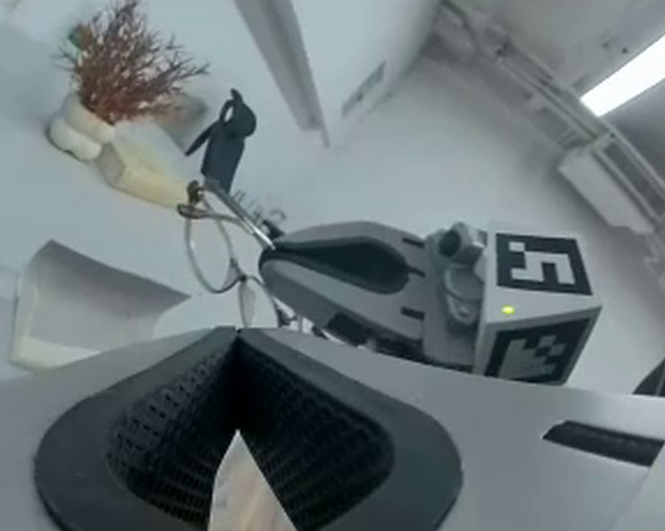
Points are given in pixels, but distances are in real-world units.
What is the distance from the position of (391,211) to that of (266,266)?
3358mm

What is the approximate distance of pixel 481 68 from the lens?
3182 mm

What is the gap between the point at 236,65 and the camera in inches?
54.66

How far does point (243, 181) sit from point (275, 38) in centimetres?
135.6

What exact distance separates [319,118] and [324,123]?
7.2 centimetres

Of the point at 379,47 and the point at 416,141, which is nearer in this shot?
the point at 379,47

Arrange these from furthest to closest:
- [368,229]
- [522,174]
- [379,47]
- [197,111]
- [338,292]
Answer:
[522,174]
[379,47]
[197,111]
[368,229]
[338,292]

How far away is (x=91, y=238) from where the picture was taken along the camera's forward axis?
35.8cm

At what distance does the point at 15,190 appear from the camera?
271mm

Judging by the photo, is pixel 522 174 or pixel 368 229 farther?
pixel 522 174

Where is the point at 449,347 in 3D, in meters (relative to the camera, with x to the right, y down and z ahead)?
(0.065, 0.046, 0.206)

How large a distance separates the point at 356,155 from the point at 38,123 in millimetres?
3270

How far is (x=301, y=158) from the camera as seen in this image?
3174mm

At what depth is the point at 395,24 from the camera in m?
2.142

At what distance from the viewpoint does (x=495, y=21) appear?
242.2cm

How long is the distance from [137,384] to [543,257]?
216 mm

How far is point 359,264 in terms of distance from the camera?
26.0 centimetres

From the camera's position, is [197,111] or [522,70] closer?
[197,111]

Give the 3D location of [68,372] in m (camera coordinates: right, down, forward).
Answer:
(-0.060, 0.030, 0.070)

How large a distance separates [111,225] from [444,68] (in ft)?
12.502

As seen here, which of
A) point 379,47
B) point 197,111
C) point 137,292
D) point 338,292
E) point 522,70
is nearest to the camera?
point 338,292

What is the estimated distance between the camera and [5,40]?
0.416m

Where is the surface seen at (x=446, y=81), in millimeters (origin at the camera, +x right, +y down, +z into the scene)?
(1268, -1787, 3340)
